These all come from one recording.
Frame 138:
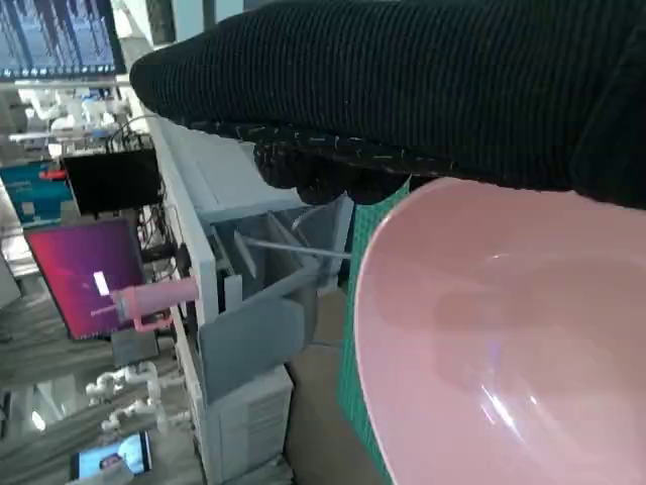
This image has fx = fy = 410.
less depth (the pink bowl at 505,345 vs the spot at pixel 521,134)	The spot at pixel 521,134.
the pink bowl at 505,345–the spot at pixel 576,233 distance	6.5 centimetres.
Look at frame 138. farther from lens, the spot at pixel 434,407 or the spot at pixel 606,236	The spot at pixel 434,407.
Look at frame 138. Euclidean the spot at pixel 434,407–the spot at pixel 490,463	3.0 centimetres.
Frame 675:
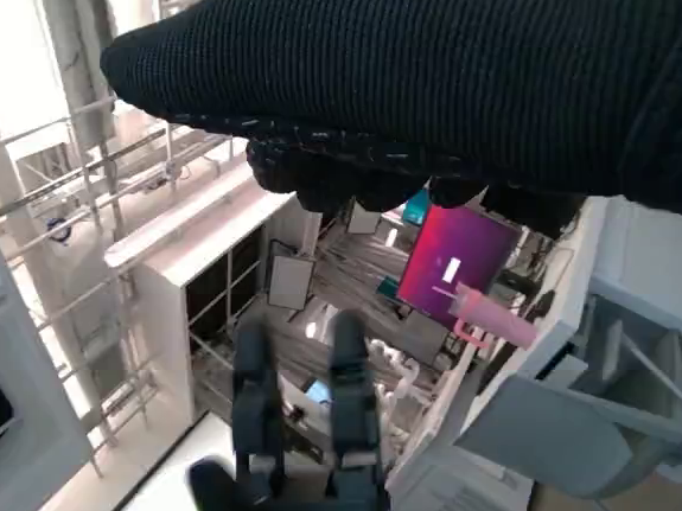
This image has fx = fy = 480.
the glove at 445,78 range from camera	6.2 centimetres.
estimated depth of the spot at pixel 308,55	6.7 centimetres.
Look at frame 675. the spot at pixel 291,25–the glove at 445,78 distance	2.4 centimetres.
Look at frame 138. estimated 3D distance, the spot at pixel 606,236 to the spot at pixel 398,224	6.6 centimetres.
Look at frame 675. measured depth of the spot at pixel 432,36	6.1 centimetres.
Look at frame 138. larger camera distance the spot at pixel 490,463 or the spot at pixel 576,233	The spot at pixel 490,463.
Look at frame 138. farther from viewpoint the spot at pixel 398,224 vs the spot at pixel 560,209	The spot at pixel 398,224.
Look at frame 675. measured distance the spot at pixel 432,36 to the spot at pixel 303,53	1.8 centimetres.
